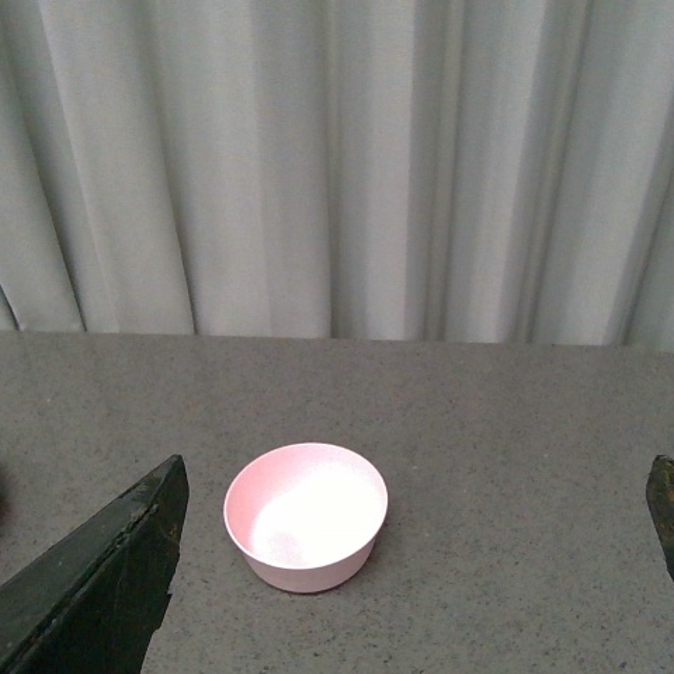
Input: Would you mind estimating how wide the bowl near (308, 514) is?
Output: About 12.3 centimeters, judging by the image.
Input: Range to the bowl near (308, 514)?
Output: About 46.3 centimeters.
